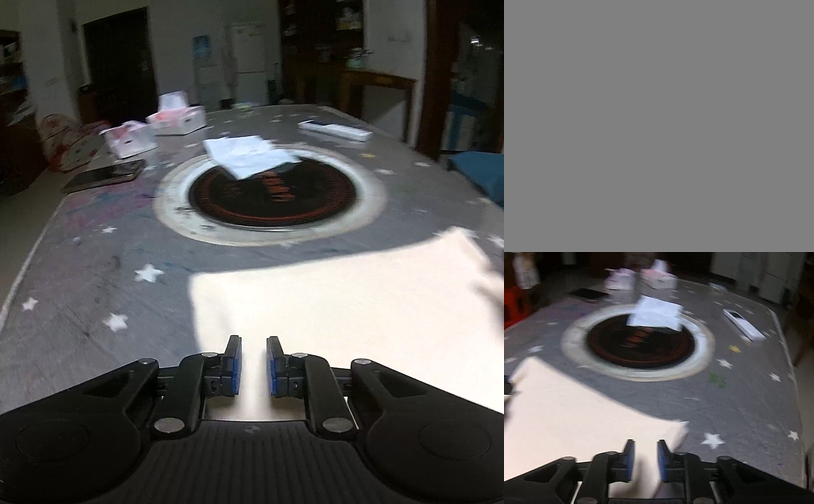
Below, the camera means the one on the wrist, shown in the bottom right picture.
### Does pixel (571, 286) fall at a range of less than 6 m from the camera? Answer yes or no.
yes

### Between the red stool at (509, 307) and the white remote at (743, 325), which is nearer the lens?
white remote

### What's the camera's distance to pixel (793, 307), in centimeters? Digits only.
197.2

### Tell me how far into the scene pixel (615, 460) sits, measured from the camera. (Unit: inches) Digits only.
3.8

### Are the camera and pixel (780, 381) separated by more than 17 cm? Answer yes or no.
yes

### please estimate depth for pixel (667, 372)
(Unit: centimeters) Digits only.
32.4

